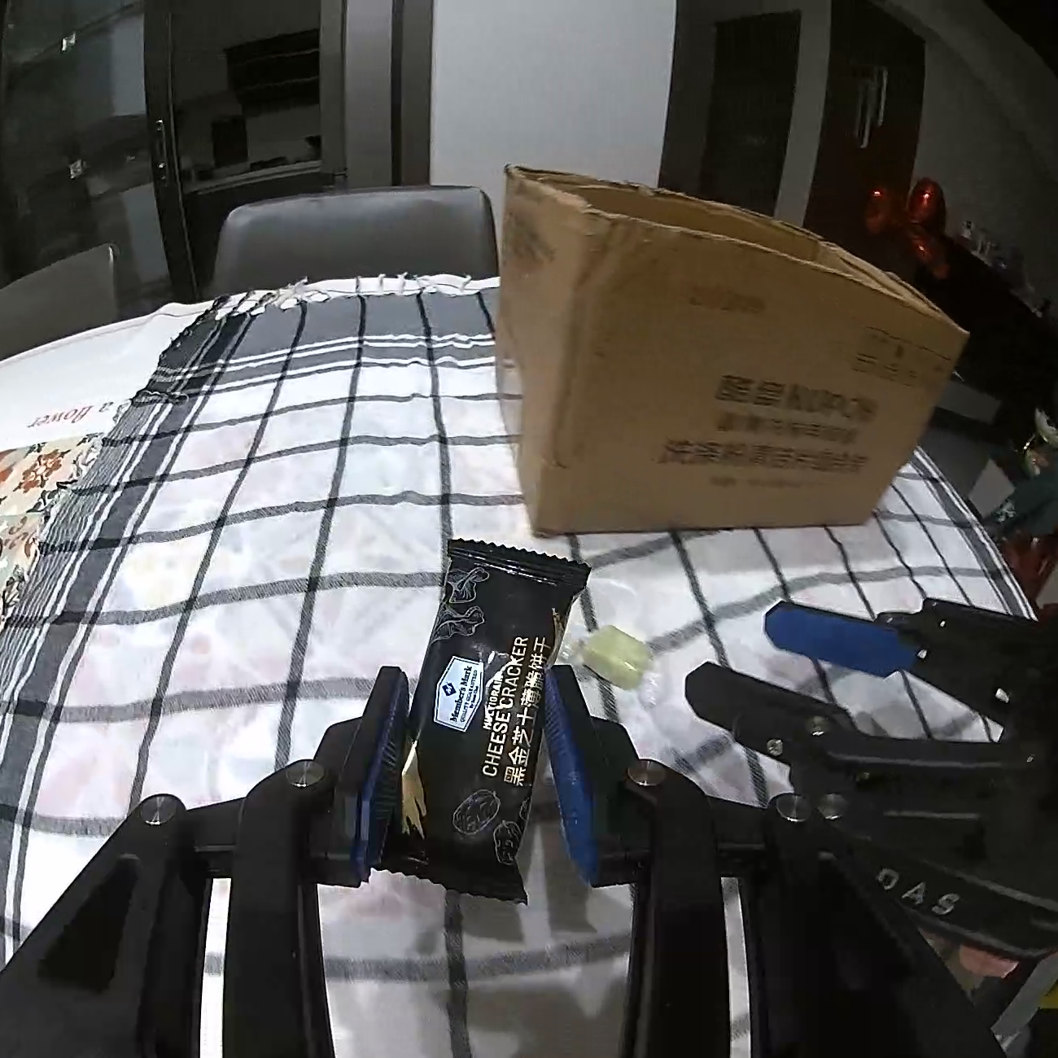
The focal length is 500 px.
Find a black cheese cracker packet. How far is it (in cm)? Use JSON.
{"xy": [493, 709], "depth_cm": 11.3}
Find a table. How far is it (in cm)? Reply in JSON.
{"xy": [237, 505], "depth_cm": 24.5}
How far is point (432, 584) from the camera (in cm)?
21.5
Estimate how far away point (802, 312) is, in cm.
14.4
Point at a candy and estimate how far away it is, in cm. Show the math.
Position in the image: (615, 656)
Edge pixels: (601, 678), (625, 633)
Size in the image = sqrt((625 - 601)^2 + (678 - 633)^2) = 51 px
Physical size ≈ 2.0 cm
Distance = focal length * physical size / size in the image = 500 * 2.0 / 51 = 19.6 cm
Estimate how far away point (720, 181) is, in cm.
212.5
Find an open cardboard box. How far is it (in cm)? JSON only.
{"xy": [709, 367], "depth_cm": 16.5}
